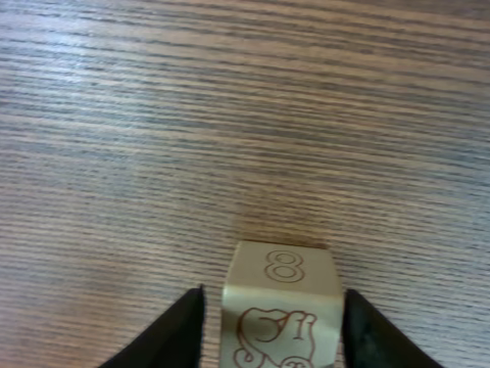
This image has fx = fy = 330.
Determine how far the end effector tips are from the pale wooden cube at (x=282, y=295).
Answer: 1.7 cm
